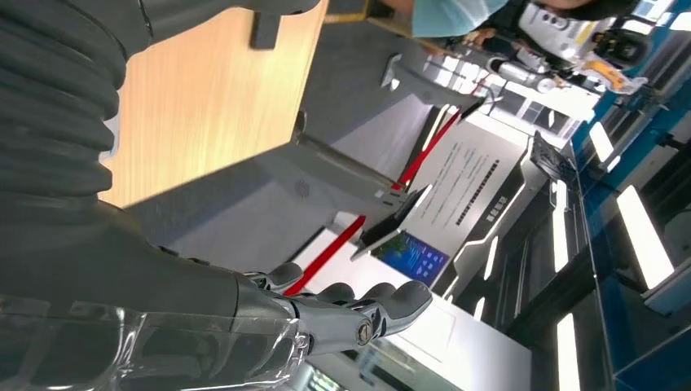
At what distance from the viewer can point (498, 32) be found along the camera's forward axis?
1.923 meters

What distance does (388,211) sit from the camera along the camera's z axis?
5.333ft

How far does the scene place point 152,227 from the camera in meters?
1.674

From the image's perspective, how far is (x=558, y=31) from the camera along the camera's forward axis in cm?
168.1

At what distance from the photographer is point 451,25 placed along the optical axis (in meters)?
0.937

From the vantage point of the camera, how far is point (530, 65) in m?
1.870

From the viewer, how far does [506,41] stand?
6.330ft
